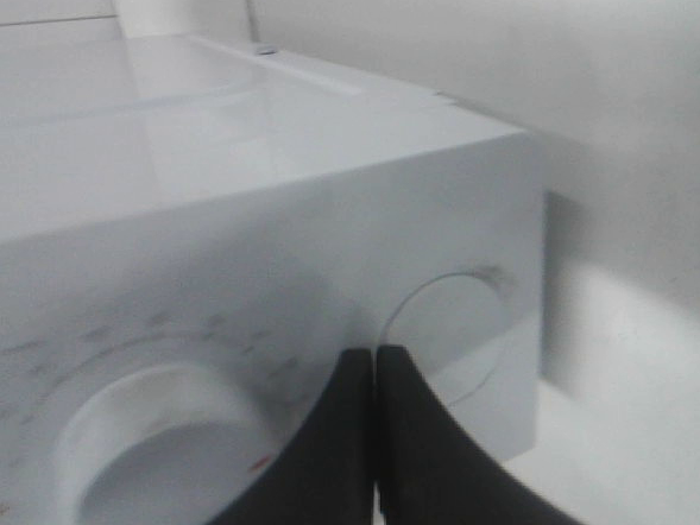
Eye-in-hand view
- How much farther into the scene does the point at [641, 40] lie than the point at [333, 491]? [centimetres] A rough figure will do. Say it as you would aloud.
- five centimetres
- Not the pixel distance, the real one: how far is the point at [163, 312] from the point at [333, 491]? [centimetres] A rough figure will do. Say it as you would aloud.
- five centimetres
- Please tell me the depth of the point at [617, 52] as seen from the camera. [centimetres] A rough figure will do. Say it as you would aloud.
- twelve centimetres
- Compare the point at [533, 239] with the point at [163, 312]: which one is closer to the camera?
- the point at [163, 312]
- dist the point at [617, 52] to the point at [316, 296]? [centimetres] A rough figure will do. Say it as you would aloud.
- eight centimetres
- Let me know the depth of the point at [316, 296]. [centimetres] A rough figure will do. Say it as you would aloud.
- eleven centimetres
